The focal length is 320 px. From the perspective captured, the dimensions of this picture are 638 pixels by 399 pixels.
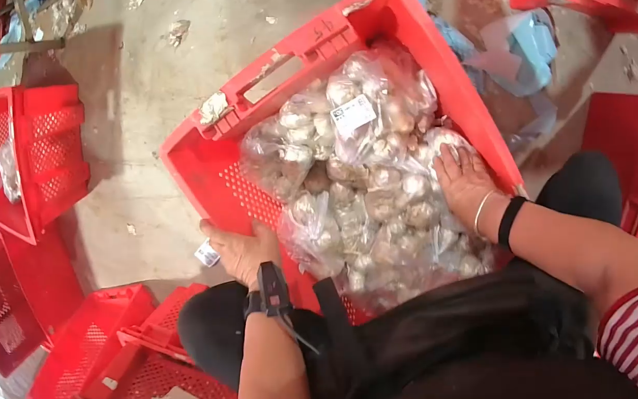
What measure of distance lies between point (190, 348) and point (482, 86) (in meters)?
0.744

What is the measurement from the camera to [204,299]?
0.450 m

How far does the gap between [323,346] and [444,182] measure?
310 mm

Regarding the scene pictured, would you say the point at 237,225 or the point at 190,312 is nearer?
the point at 190,312

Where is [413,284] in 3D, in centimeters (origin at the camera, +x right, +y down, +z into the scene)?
(17.9, 16.6, 57.9)

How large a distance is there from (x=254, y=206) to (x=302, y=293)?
7.05 inches

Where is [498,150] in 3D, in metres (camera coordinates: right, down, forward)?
(0.239, -0.063, 0.372)

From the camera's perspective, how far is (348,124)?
466mm

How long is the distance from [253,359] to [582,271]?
385mm

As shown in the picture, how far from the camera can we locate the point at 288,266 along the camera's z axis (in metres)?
0.575

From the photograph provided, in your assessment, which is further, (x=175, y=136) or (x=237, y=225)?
(x=237, y=225)

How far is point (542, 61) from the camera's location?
1.685 ft

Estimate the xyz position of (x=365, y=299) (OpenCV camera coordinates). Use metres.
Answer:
(0.092, 0.208, 0.633)

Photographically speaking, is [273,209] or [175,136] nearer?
[175,136]

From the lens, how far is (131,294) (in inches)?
36.53

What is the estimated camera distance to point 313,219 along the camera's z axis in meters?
0.604

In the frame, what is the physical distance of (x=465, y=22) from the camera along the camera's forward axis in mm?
568

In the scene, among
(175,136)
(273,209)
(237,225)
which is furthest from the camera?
(273,209)

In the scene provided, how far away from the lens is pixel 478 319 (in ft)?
1.115

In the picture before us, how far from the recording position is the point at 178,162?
1.554 ft

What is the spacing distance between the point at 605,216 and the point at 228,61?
81.6 centimetres

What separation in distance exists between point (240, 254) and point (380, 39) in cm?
45.6

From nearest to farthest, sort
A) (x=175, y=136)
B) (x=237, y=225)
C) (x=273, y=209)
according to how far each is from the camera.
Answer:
1. (x=175, y=136)
2. (x=237, y=225)
3. (x=273, y=209)
